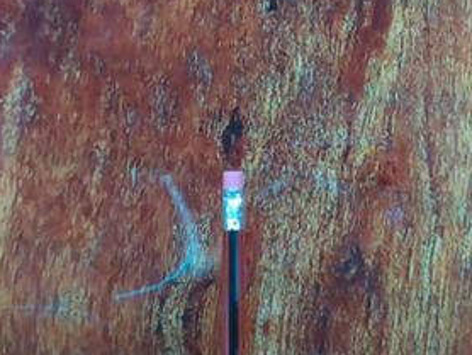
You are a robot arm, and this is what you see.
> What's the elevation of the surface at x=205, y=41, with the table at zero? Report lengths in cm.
0.0
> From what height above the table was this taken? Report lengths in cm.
30.6
